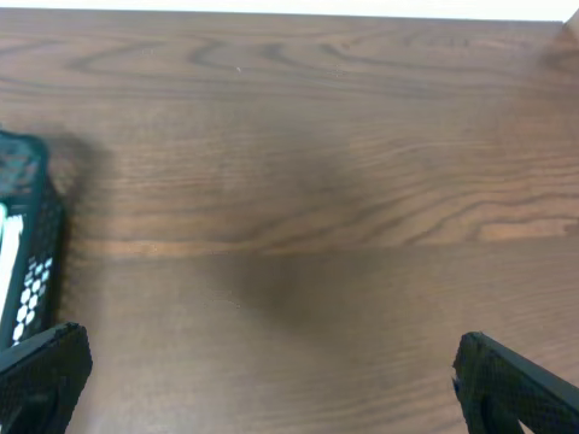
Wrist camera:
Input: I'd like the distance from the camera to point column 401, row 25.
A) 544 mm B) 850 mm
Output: A) 544 mm
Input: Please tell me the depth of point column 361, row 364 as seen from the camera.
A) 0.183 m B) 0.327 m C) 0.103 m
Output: B) 0.327 m
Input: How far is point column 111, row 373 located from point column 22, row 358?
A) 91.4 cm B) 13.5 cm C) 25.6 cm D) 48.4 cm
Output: C) 25.6 cm
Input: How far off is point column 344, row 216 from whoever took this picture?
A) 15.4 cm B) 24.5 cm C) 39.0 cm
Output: C) 39.0 cm
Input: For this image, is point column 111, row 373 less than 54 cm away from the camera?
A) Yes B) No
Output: A) Yes
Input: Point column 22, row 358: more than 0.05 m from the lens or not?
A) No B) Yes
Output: B) Yes
